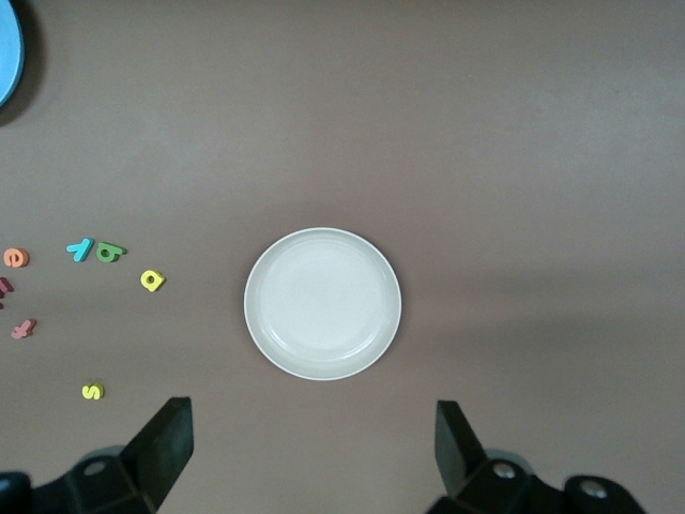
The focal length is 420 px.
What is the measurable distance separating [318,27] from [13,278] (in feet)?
1.697

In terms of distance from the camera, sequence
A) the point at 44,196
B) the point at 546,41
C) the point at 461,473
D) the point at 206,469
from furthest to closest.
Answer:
1. the point at 206,469
2. the point at 44,196
3. the point at 546,41
4. the point at 461,473

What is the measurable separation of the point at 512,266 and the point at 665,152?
23.1 cm

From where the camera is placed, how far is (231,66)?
50.4cm

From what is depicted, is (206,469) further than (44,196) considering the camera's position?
Yes

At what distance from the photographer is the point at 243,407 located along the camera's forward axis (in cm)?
57.3

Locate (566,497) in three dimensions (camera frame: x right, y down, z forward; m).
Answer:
(0.052, 0.056, 0.097)

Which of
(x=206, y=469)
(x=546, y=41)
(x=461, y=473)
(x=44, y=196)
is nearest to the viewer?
(x=461, y=473)

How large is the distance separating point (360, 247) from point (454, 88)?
8.90 inches

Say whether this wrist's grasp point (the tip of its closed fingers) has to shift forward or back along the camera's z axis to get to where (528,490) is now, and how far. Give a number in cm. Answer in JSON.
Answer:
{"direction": "back", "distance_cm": 6.6}

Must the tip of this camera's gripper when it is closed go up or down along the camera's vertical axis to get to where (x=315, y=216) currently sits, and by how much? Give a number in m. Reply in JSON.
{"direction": "up", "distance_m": 0.113}

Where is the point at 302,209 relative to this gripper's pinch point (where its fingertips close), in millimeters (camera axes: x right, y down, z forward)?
(-44, -123, 365)

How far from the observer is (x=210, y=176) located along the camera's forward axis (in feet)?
1.722

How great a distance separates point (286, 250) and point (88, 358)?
320 mm

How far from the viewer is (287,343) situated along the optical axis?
54.9 centimetres

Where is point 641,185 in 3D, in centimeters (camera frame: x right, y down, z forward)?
(37.3, -9.2, 51.6)

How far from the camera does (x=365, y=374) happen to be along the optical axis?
56.1cm

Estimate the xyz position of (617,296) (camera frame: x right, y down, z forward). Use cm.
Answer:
(35.6, 4.9, 53.8)

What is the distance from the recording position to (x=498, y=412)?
56.5cm

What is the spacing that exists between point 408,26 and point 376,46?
45 millimetres

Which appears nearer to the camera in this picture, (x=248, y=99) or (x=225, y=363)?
(x=248, y=99)

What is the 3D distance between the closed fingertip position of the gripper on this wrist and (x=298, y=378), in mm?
417

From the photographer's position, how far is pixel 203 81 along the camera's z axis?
1.663 ft

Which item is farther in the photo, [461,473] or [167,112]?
[167,112]

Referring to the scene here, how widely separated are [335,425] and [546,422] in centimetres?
29.0

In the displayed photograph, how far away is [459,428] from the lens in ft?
0.409

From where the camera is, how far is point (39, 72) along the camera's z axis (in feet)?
1.671
